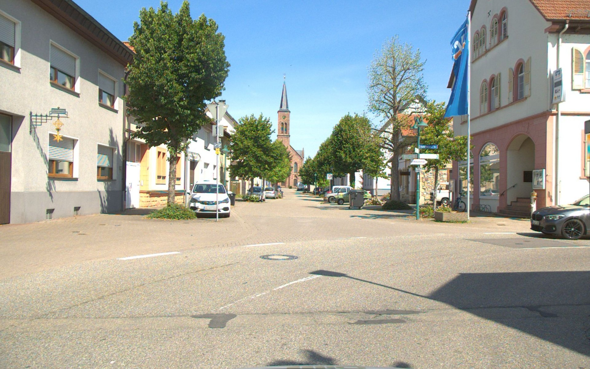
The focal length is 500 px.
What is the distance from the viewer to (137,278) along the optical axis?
25.0 feet

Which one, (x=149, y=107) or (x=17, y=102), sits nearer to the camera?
(x=17, y=102)

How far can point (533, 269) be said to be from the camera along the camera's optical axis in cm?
905

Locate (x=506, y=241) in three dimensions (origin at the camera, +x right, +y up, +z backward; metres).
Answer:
(5.59, -1.56, -13.41)

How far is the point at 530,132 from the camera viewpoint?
2374 cm

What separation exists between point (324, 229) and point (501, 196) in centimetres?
1480

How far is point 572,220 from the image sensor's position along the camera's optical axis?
14.8 metres

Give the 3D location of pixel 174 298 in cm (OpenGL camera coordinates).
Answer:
(-162, -144, -643)

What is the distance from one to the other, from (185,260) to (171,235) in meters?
4.44

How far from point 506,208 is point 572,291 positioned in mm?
19334

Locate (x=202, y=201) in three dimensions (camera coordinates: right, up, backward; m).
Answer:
(-3.98, -0.77, -20.38)

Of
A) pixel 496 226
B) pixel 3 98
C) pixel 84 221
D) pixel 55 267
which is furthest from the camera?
pixel 496 226

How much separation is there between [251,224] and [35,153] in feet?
24.4

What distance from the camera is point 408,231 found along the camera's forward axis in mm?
16222

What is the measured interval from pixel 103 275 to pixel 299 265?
3304 millimetres

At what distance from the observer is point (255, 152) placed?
49575mm

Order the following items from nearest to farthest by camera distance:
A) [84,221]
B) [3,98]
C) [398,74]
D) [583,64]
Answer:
[3,98] < [84,221] < [583,64] < [398,74]

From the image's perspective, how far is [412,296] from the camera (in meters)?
6.83

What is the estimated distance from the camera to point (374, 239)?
44.7ft

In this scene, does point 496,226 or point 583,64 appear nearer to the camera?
point 496,226

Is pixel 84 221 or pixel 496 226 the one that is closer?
pixel 84 221

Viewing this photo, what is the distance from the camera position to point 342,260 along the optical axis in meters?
9.73

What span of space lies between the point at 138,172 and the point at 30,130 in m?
11.8
